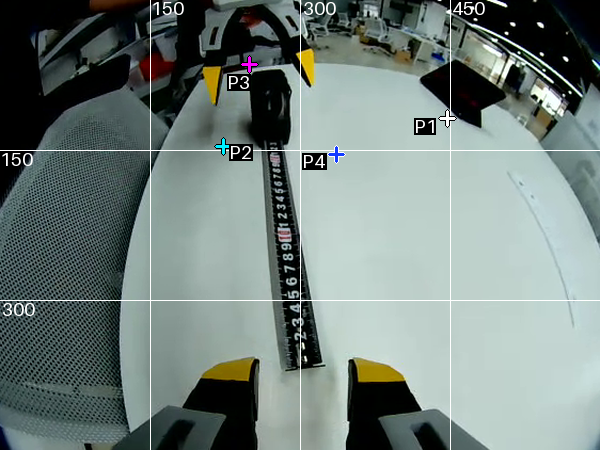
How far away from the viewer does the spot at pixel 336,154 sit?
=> 25.1 centimeters
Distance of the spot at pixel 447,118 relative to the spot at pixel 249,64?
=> 102.5 centimeters
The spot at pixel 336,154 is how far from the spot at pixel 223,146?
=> 14.1 centimeters
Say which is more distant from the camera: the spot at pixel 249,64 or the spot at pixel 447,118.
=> the spot at pixel 249,64
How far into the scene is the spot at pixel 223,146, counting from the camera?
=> 26.7 centimeters
